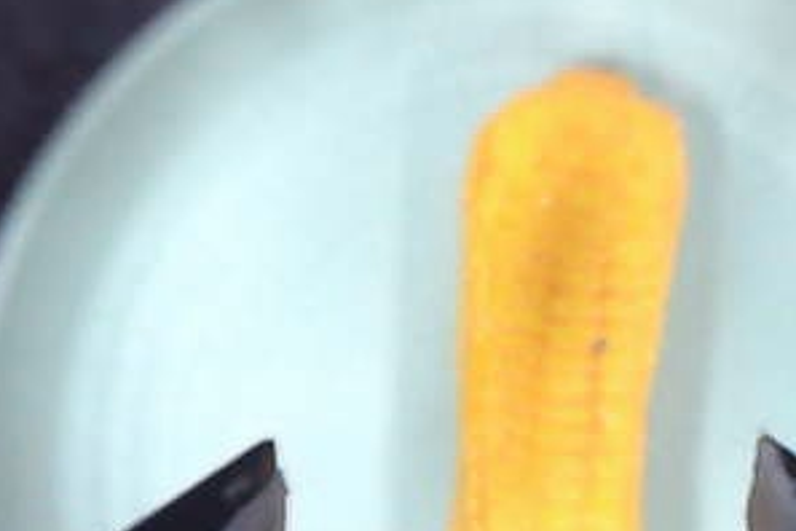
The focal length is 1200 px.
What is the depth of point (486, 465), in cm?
19.7
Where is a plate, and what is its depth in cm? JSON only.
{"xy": [221, 269], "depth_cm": 23.4}
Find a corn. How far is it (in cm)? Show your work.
Position in the image: (572, 207)
Opposite edges: (463, 436), (645, 444)
Size in the image = √((645 − 463)² + (444 − 436)²) = 182 px
True size ≈ 3.0 cm
Distance from the camera = focal length × true size ÷ size in the image = 1200 × 3.0 ÷ 182 = 19.8 cm
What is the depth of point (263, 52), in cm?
22.6
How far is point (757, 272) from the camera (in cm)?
23.1
